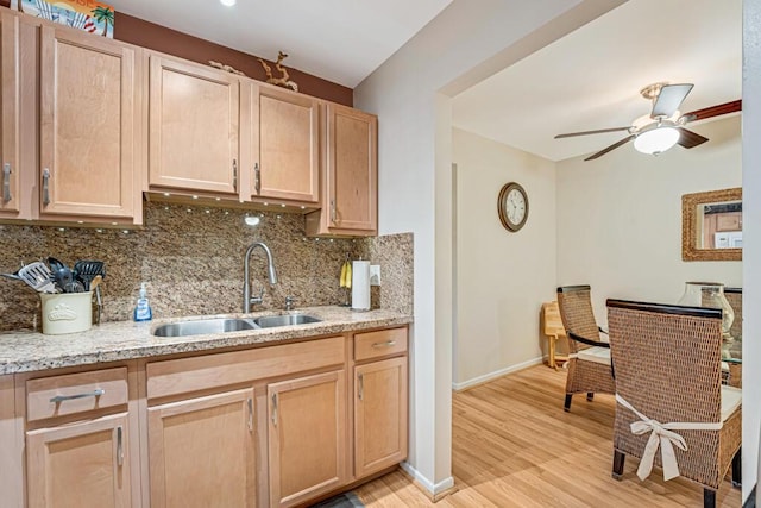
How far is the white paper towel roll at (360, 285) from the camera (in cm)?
216.2
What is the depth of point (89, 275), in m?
1.551
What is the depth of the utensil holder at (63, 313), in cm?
145.1
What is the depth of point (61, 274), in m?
1.476
